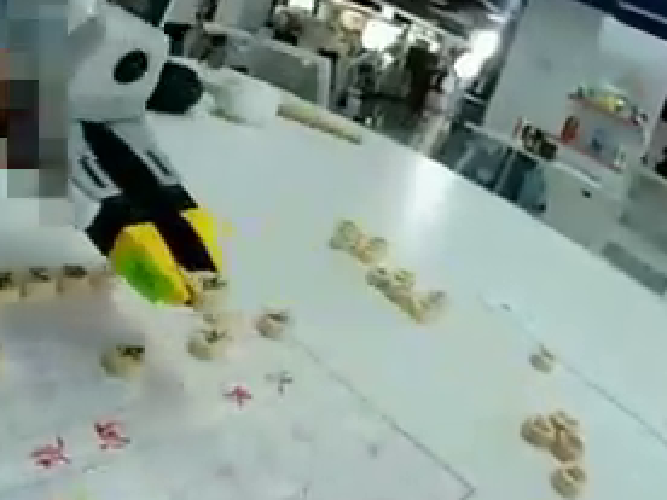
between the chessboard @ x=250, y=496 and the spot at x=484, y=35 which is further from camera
It's the spot at x=484, y=35.
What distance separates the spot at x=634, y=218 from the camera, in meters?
2.031 m from the camera.
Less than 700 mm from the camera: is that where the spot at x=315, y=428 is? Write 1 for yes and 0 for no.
1
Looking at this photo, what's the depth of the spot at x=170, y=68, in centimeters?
About 88.6 cm.
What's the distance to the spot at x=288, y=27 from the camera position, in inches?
201.4 in or so.
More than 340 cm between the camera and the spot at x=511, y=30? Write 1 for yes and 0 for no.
1
